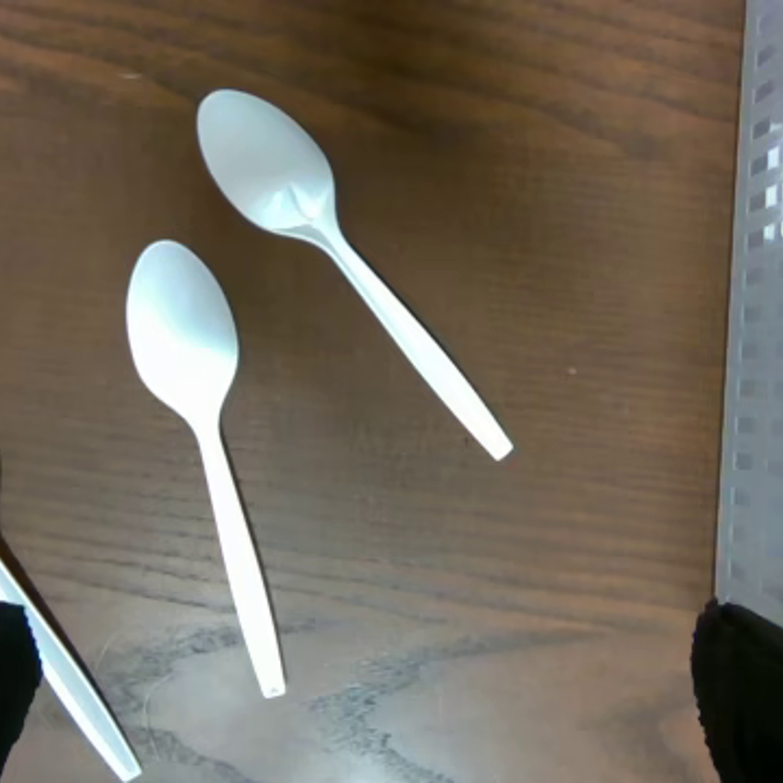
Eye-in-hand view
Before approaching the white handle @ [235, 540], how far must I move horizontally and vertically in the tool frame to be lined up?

4.3 centimeters left and 8.8 centimeters down

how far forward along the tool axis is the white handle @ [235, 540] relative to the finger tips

~13.5 centimeters

